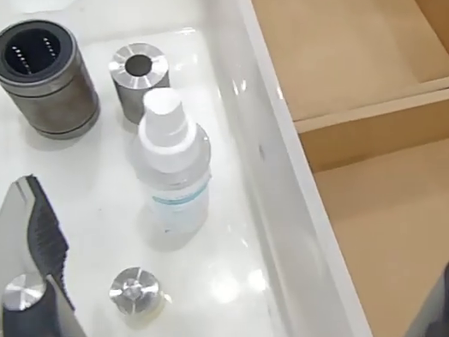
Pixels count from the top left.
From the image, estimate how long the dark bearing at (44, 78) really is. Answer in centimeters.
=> 8 cm
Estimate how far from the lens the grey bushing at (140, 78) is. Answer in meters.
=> 0.27 m
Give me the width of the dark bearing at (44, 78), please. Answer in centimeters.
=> 5 cm
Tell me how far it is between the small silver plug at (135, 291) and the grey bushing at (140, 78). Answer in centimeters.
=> 13 cm
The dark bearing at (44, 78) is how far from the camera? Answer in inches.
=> 10 in
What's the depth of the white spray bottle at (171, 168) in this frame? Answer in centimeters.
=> 19 cm
